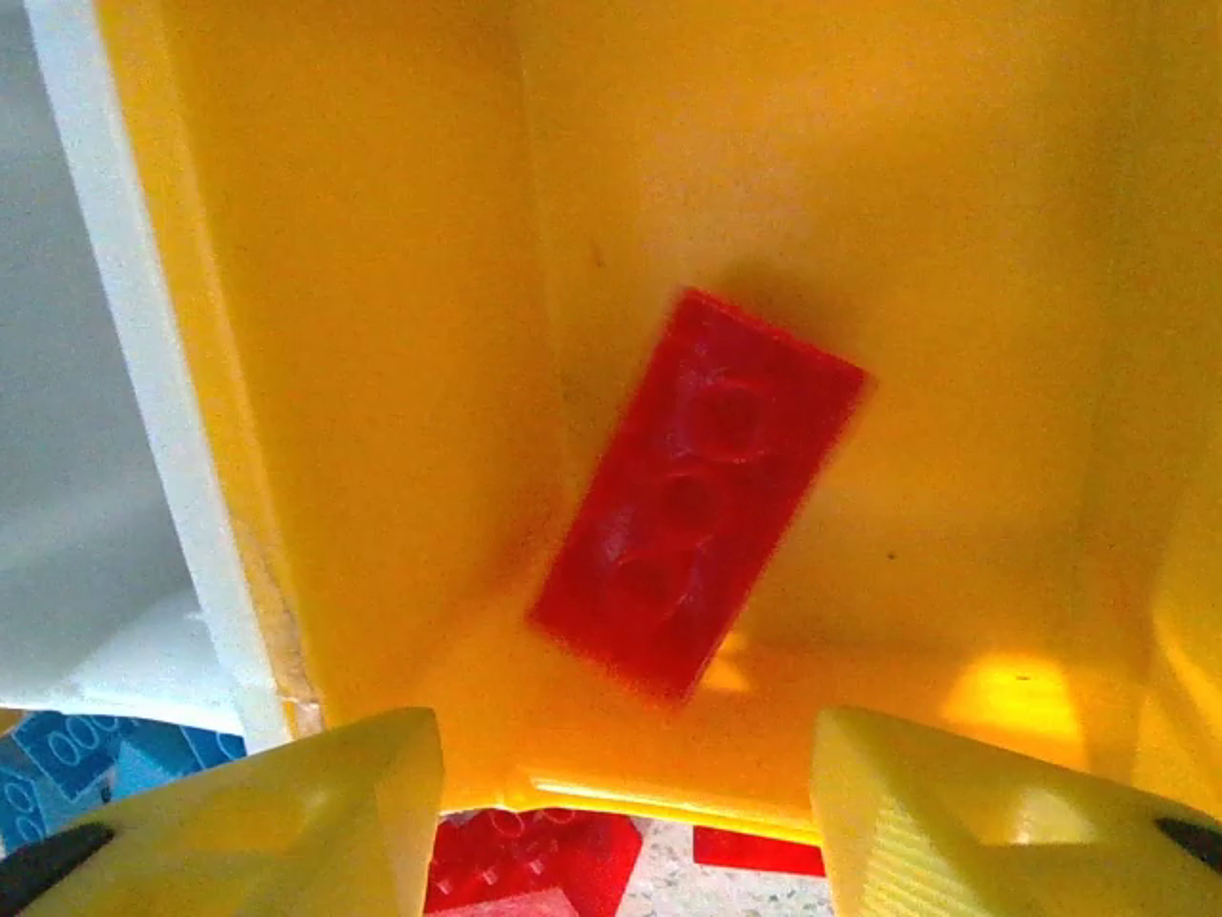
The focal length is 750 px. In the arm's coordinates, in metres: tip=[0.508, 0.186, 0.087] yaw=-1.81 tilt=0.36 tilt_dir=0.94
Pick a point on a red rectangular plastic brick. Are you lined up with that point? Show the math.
Red rectangular plastic brick: at (697, 493)
Spot straight below the gripper: (681, 633)
Gap right in the picture ≈ 0.002 m
Gap up in the picture ≈ 0.022 m
Picture right, in the arm's axes = (cos(yaw), sin(yaw)) = (cos(-1.81), sin(-1.81)) = (-0.237, -0.972)
Picture up, in the arm's axes = (-sin(yaw), cos(yaw)) = (0.972, -0.237)
Move = gap right · picture right + gap up · picture up = 0.002 · (-0.237, -0.972) + 0.022 · (0.972, -0.237) = (0.021, -0.007) m
Target = tip + move = (0.508, 0.186) + (0.021, -0.007) = (0.529, 0.179) m
Length of the move = √(0.021² + (-0.007)²) = 0.022 m
Lined up (within 0.02 m)? 0.022 ≥ 0.02, so no
